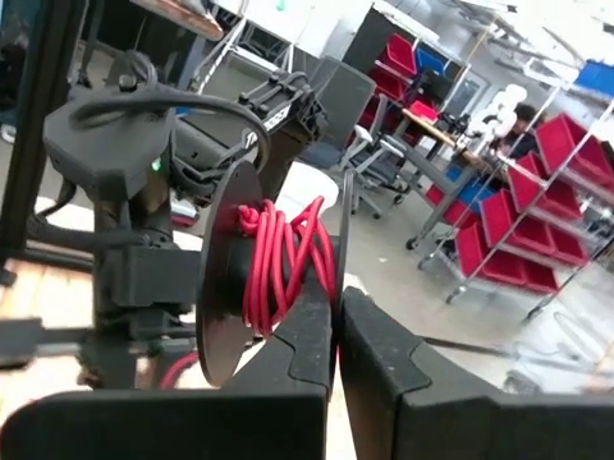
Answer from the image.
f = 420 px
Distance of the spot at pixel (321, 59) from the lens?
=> 325 cm
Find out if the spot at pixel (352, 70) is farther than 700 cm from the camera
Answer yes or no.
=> no
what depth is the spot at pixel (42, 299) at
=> 58 cm
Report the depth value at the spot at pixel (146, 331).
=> 26 cm
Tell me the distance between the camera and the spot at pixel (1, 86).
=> 221 cm
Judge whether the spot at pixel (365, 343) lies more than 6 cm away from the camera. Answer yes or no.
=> yes
